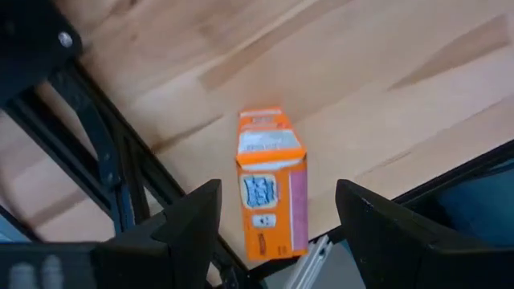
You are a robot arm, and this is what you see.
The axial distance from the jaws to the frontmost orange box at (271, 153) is 4.6 cm.
